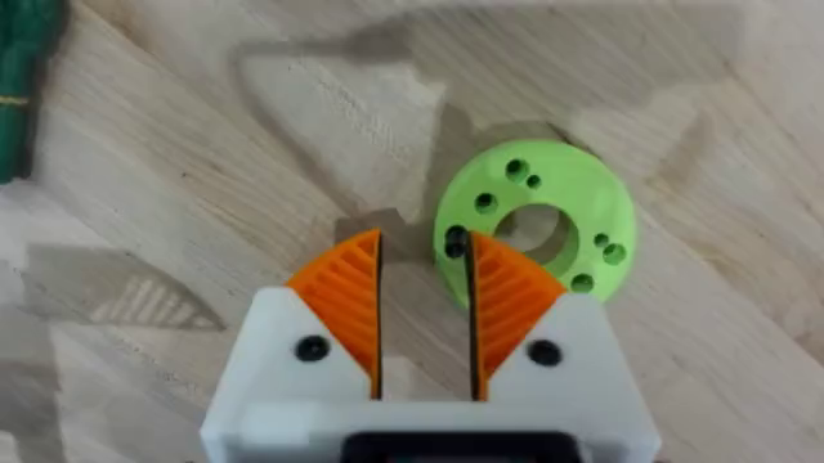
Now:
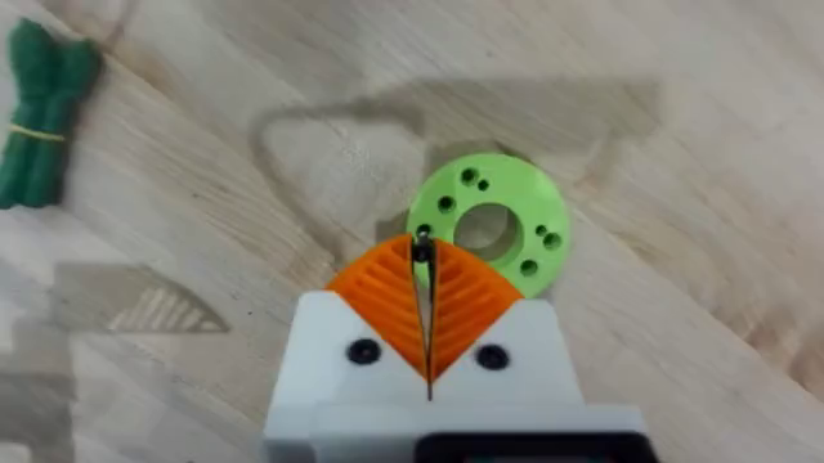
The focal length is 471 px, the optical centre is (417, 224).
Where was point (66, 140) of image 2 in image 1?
[31, 104]
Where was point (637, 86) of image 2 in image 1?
[742, 60]
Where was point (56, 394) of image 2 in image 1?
[38, 383]
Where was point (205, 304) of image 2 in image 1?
[198, 298]
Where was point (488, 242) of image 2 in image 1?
[534, 244]
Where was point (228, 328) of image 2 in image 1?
[224, 326]
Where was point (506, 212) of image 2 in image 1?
[559, 215]
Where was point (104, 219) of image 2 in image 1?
[81, 197]
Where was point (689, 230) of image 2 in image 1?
[782, 243]
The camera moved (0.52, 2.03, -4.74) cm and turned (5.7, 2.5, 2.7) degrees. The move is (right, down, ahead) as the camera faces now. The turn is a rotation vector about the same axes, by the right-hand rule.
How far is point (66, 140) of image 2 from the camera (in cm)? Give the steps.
Same point in image 1: (31, 104)
Lens distortion: small
Without the rotation = (31, 104) rotated by (-5.7, -2.5, -2.7) degrees = (-1, 168)
Parallax in x = -1 − 66 = -67 px
Pixels from centre = -1 − 417 = -418 px
Depth = (focal length × move right − pixels from centre × move ahead) ÷ parallax = (471 × 0.52 − (-418) × (-4.74)) ÷ (-67) = (244.92 − 1981.32) ÷ (-67) = -1736.4 ÷ (-67) = 25.9 cm
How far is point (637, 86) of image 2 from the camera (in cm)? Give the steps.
Same point in image 1: (742, 60)
Lens distortion: small
Without the rotation = (742, 60) rotated by (-5.7, -2.5, -2.7) degrees = (697, 101)
Parallax in x = 697 − 637 = 60 px
Pixels from centre = 697 − 417 = 280 px
Depth = (focal length × move right − pixels from centre × move ahead) ÷ parallax = (471 × 0.52 − 280 × (-4.74)) ÷ 60 = (244.92 − (-1327.2)) ÷ 60 = 1572.12 ÷ 60 = 26.2 cm
